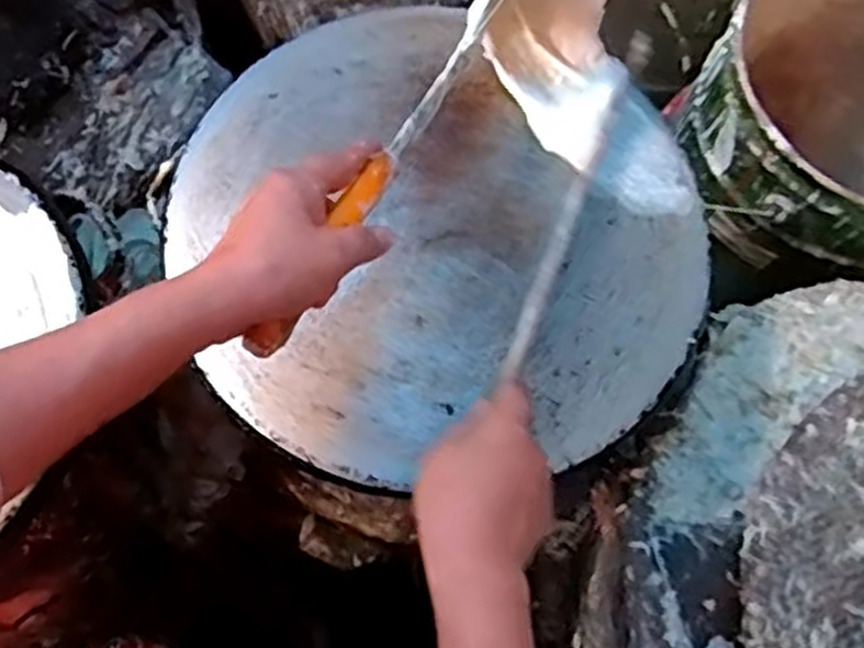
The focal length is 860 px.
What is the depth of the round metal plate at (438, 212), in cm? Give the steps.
Edge pixels: (163, 250), (709, 250)
True size ≈ 37.8 cm
Size in the image = 709 − 163 = 546 px
Depth = focal length × true size ÷ size in the image = 860 × 37.8 ÷ 546 = 59.5 cm
